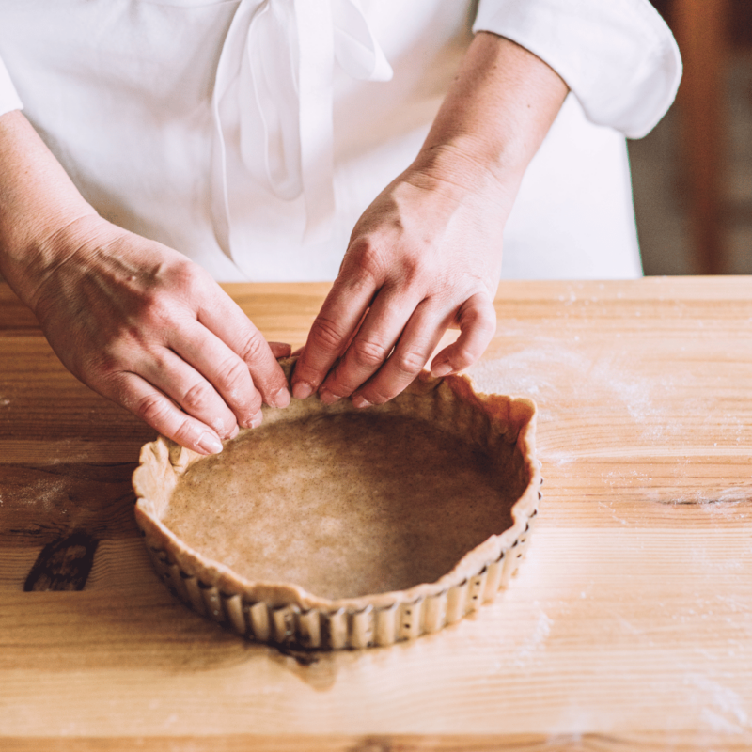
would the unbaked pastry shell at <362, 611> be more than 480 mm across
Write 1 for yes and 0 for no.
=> 0
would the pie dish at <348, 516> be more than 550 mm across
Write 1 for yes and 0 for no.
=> 0
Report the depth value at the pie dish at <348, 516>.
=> approx. 71.0 cm
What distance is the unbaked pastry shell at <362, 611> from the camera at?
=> approx. 61.9 cm
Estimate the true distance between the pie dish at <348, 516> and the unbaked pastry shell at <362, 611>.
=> approx. 10.0 cm
